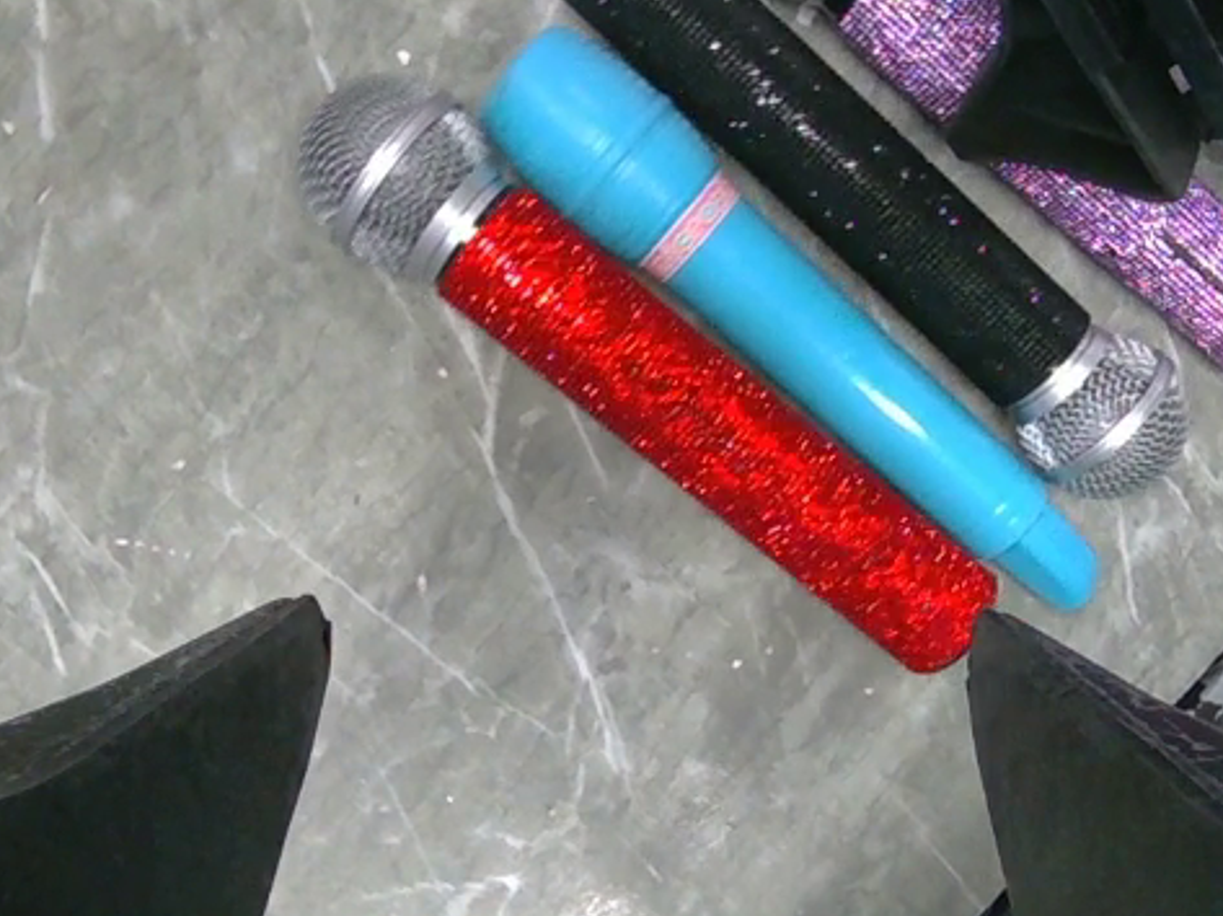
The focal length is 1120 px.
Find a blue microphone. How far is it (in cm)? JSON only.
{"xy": [598, 138], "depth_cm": 28.6}
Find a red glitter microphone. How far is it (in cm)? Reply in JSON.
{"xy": [414, 197], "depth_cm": 28.6}
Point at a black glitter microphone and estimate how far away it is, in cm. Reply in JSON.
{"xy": [1084, 384], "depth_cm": 32.7}
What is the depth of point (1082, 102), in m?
0.289
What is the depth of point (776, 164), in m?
0.322
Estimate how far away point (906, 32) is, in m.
0.333
